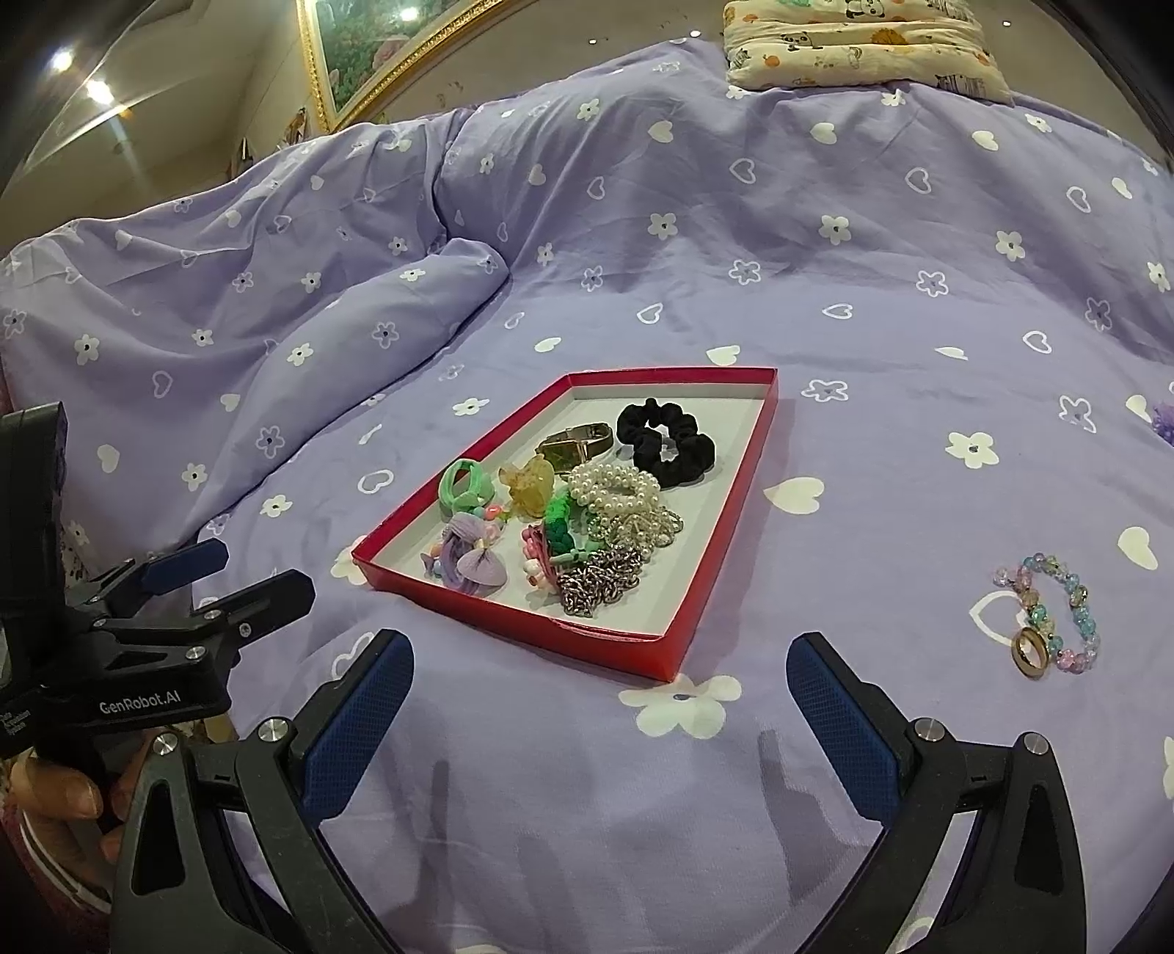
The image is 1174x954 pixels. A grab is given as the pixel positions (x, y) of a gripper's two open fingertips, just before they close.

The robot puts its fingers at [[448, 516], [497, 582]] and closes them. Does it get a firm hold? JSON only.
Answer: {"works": true}

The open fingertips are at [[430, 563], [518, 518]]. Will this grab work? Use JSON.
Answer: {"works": true}

